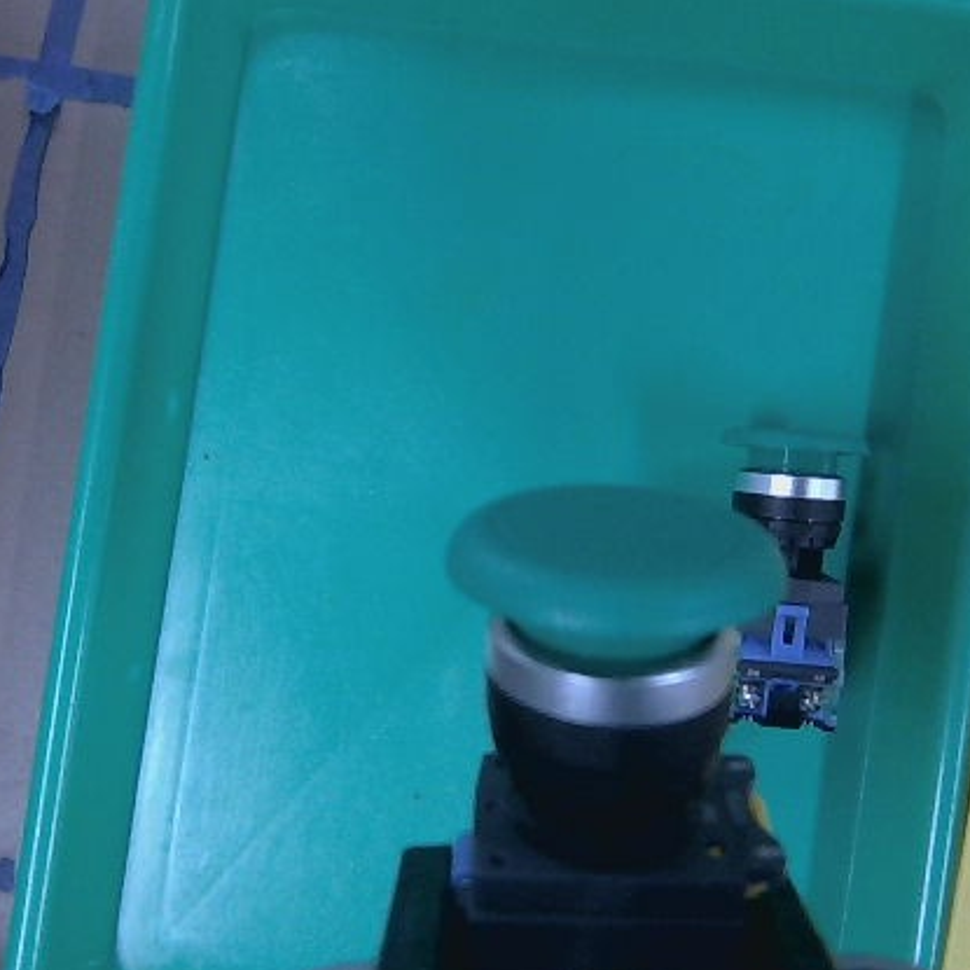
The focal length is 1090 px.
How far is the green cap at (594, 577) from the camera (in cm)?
12.8
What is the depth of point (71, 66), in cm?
32.8
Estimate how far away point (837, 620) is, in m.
0.279
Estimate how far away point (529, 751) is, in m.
0.128
